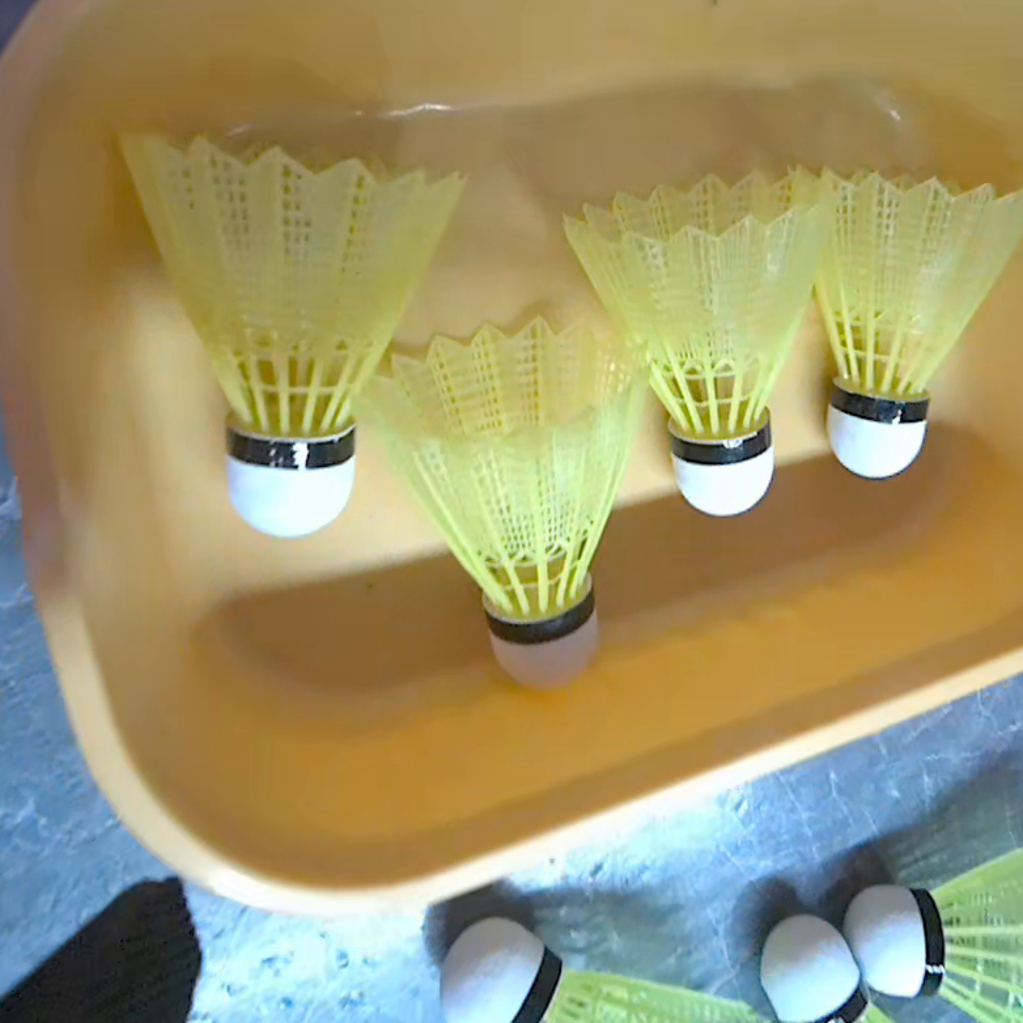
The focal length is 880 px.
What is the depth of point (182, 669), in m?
0.180
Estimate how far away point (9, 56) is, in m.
0.133
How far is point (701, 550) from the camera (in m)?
0.246
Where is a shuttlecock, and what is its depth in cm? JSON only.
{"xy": [292, 246], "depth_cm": 16.1}
